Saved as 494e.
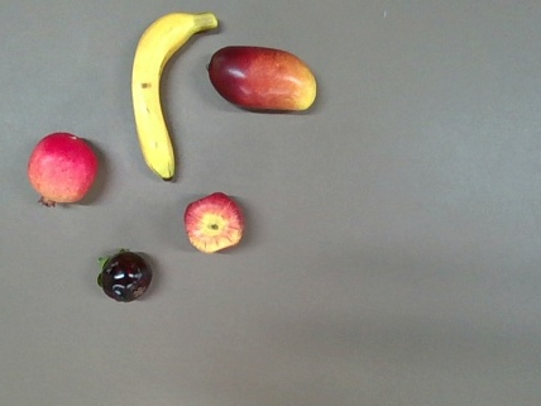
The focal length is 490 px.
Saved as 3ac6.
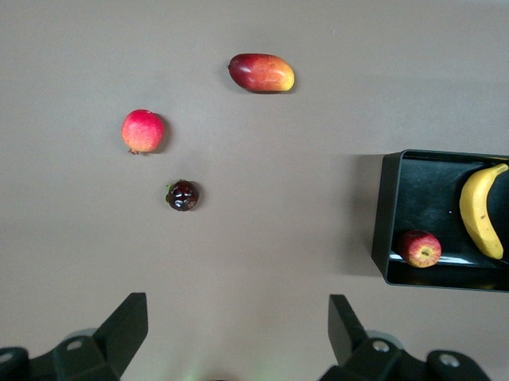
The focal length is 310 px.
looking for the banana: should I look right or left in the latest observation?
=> right
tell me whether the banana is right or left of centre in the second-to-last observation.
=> left
